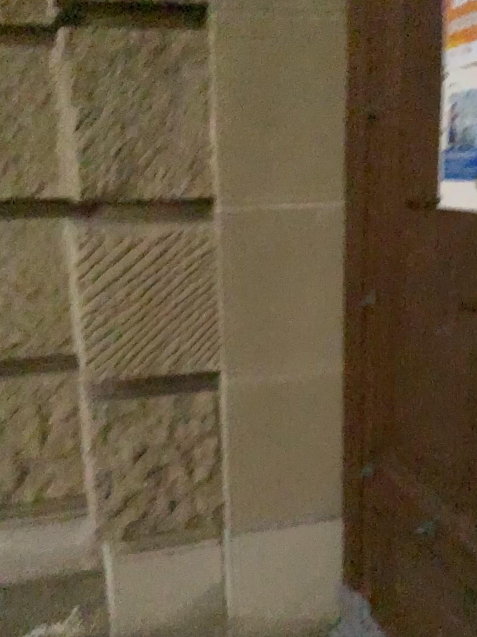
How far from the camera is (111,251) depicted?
2021mm

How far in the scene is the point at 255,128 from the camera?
2.03 meters

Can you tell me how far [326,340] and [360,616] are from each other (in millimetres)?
928

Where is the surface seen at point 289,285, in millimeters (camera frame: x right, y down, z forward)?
(151, -97, 2146)

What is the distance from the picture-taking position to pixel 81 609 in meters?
2.46

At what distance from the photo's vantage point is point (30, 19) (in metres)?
2.20

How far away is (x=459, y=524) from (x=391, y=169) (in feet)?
3.04

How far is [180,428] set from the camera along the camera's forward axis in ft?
7.20

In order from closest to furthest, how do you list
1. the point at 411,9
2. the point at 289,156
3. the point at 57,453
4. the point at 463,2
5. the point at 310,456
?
the point at 463,2, the point at 411,9, the point at 289,156, the point at 310,456, the point at 57,453

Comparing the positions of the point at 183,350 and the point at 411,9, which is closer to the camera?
the point at 411,9

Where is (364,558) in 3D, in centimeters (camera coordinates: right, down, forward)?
(41, 78, 233)

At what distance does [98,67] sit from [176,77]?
0.69ft

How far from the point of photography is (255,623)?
7.79 feet

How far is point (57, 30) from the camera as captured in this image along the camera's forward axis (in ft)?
7.17

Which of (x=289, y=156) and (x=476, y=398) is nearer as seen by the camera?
(x=476, y=398)

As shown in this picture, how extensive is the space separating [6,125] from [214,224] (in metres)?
0.73

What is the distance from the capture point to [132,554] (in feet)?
7.46

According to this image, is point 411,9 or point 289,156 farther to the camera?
point 289,156

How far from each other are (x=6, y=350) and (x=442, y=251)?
1.42m

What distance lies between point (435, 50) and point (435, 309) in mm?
612

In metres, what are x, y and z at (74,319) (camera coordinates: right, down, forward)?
(-0.46, 0.00, 2.05)

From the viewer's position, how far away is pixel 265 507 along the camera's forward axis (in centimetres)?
228

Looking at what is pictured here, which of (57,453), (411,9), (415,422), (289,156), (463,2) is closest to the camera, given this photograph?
(463,2)
